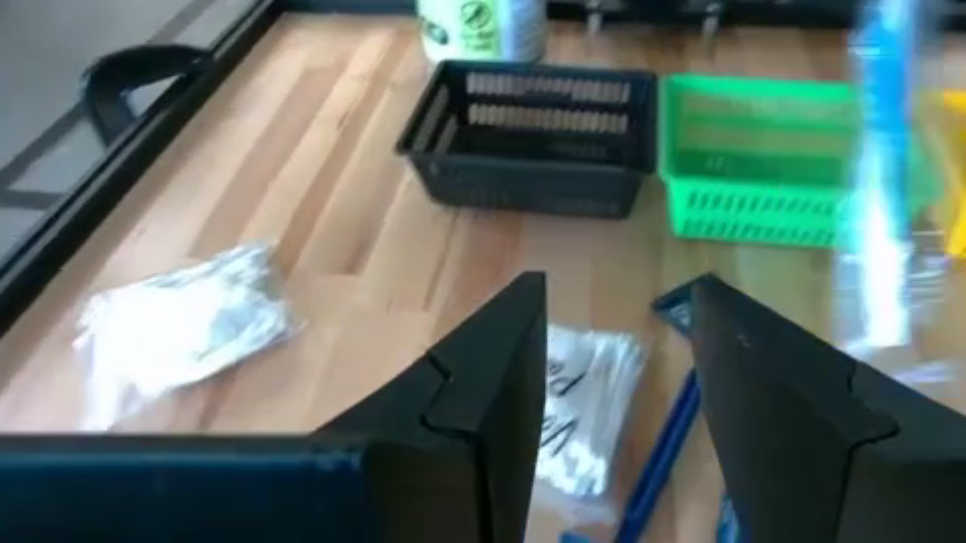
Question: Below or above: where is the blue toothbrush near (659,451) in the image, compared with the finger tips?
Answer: Below.

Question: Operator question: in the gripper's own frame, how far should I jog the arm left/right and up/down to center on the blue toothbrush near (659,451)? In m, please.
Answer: 0.035 metres to the right; 0.158 metres down.

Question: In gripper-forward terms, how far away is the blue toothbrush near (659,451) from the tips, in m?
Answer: Roughly 0.150 metres.

